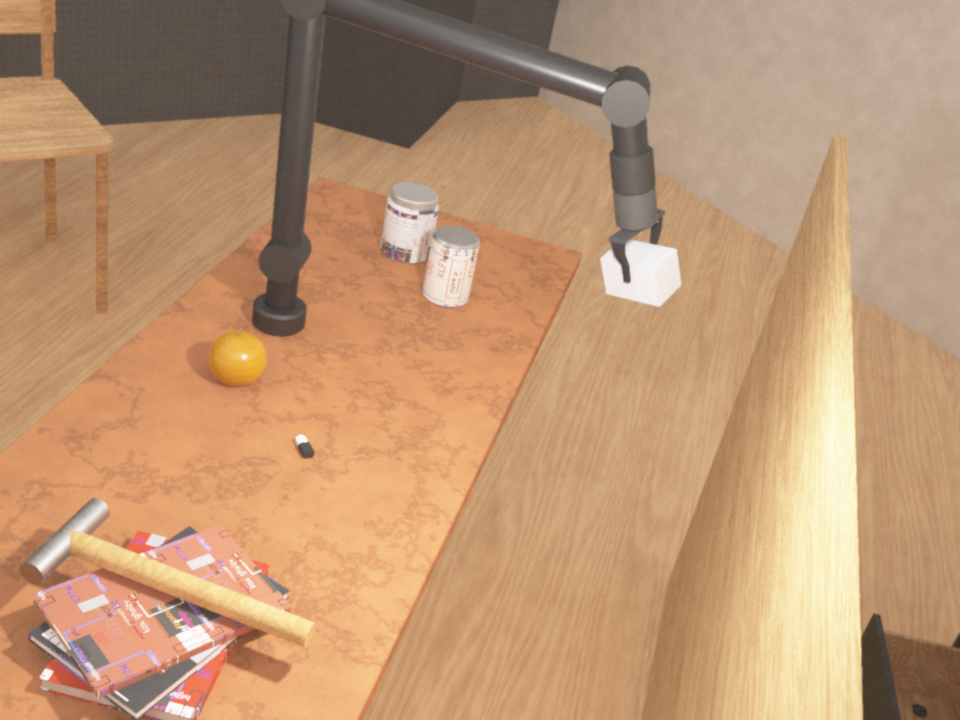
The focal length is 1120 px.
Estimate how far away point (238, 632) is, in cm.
108.8
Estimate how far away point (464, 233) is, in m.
1.740
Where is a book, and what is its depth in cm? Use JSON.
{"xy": [149, 620], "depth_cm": 107.4}
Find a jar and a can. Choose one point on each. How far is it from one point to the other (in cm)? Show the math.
Jar: at (409, 223), depth ≈ 181.0 cm
Can: at (450, 266), depth ≈ 171.5 cm
Offset across the image ≈ 10.3 cm
Depth offset = 181.0 − 171.5 = 9.5 cm
Total distance = √(offset across the image² + depth offset²) = √(10.3² + 9.5²) = 14.0 cm
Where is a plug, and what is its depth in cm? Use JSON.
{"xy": [304, 447], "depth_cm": 137.9}
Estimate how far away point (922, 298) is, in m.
3.507
